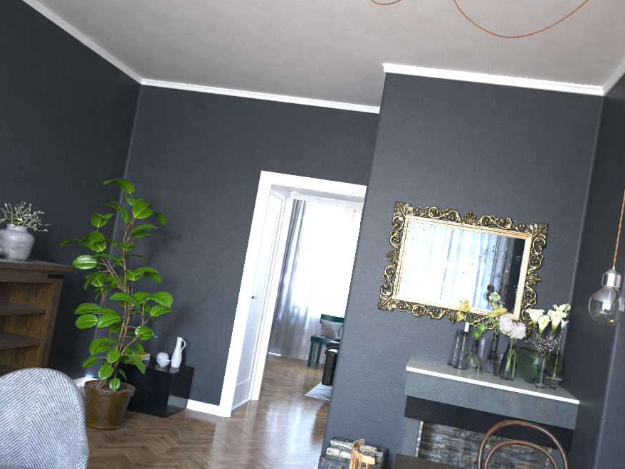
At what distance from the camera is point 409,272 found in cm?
440

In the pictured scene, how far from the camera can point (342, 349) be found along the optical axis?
446 centimetres

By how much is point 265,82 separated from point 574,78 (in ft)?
8.45

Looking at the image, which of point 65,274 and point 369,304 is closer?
point 369,304

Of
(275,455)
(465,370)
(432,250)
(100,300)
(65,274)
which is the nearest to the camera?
(465,370)

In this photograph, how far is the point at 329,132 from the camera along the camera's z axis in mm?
5806

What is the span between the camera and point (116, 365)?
15.7 feet

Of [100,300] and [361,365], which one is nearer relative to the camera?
[361,365]

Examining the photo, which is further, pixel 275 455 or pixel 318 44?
pixel 275 455

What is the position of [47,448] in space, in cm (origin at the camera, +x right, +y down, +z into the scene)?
(-114, 92, 270)

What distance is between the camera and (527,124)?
4363 mm

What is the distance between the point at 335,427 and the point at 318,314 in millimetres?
5843

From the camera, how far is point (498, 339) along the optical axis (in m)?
4.27

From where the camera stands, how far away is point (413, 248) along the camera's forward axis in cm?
442

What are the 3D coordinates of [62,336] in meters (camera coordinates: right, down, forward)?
(-2.19, 0.89, 5.54)

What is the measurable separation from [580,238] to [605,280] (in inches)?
96.8

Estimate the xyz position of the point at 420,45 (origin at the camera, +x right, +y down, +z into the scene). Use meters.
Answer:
(0.70, -1.22, 4.12)

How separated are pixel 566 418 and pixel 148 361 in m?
3.62

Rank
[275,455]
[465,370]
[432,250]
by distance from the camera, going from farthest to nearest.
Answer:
[275,455] → [432,250] → [465,370]

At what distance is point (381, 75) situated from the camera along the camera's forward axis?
484cm

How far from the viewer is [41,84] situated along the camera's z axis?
477cm

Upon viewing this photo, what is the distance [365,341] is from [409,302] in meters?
0.42

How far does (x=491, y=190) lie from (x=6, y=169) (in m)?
3.43
